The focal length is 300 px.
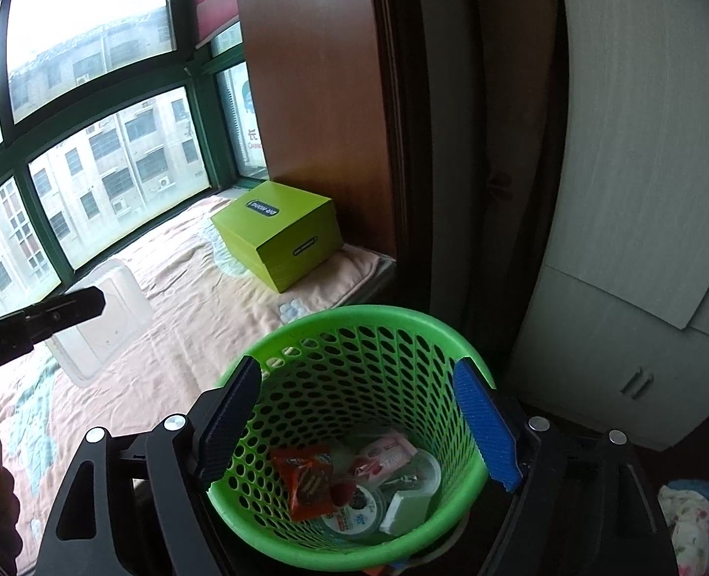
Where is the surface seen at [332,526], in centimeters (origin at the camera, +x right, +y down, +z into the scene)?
(-2.8, 30.1, 29.6)

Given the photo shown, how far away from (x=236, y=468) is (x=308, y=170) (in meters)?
0.445

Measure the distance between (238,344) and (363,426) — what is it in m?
0.219

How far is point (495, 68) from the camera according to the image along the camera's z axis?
429mm

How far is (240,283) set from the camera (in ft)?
1.577

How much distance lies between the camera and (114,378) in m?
0.342

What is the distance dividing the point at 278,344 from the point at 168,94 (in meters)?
0.887

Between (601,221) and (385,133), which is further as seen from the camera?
(601,221)

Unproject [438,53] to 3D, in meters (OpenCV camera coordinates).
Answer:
(0.123, -0.346, 0.339)

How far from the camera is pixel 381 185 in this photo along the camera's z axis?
0.402 metres

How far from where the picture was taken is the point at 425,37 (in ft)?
0.997

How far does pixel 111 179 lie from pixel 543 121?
111.5 cm

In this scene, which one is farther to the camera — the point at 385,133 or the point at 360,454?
the point at 360,454

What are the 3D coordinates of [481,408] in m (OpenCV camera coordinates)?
(0.042, 0.040, 0.088)

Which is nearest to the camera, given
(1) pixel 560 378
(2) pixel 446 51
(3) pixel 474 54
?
(2) pixel 446 51

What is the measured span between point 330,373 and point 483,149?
53.7cm

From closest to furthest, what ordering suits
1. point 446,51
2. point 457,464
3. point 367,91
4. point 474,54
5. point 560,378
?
point 457,464
point 367,91
point 446,51
point 474,54
point 560,378

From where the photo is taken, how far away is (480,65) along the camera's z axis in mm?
445

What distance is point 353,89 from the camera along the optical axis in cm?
33.2

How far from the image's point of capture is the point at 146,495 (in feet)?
0.722

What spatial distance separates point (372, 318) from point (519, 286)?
0.556 m

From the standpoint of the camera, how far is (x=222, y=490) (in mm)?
188

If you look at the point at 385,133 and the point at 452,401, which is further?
the point at 385,133
